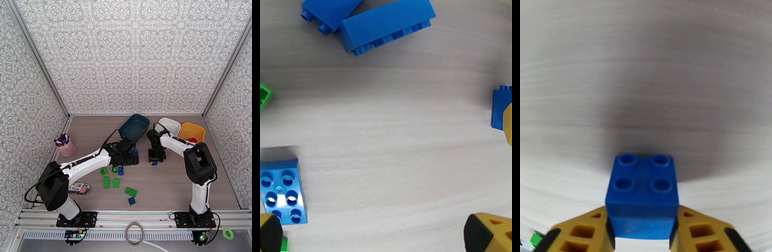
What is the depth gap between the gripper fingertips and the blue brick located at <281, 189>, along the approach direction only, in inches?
2.1
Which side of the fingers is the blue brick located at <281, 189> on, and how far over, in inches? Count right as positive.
-2.4
